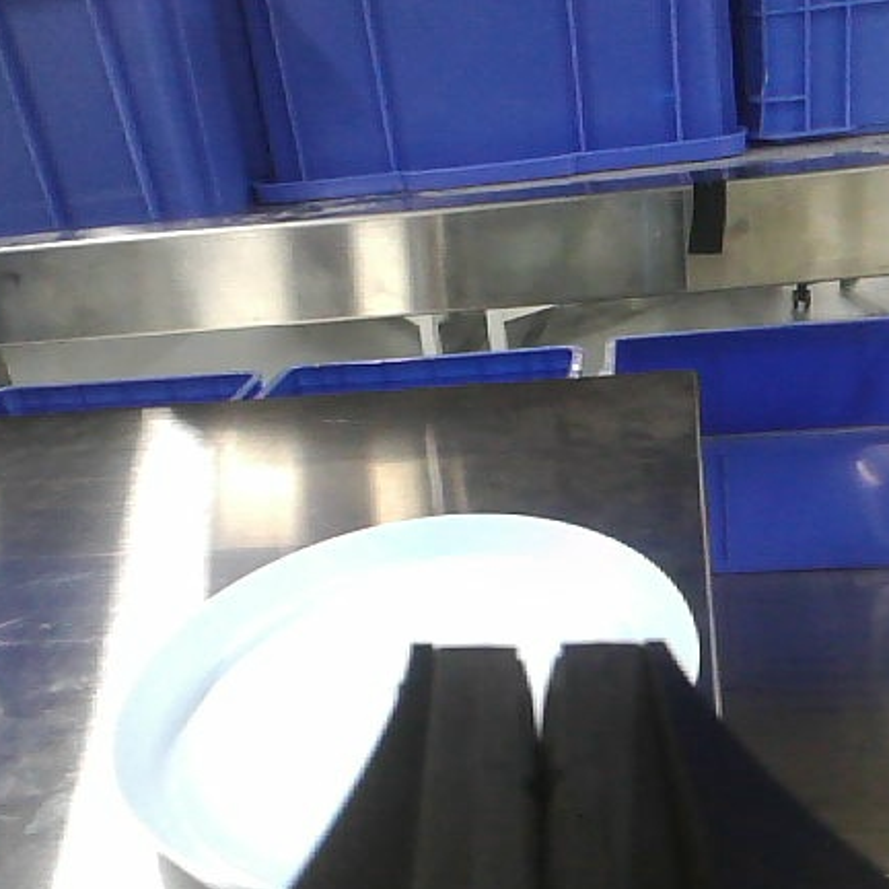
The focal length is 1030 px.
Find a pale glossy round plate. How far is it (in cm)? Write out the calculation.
Pixel: (252, 721)
Opposite edges: (134, 808), (623, 544)
Span in the image = sqrt((623 - 134)^2 + (808 - 544)^2) = 556 px
Physical span ≈ 18.0 cm
Distance = focal length * physical span / span in the image = 1030 * 18.0 / 556 = 33.3 cm
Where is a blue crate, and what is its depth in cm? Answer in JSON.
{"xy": [869, 441], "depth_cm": 105.3}
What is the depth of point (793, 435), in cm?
105.8
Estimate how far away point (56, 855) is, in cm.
30.4
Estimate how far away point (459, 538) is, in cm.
40.8
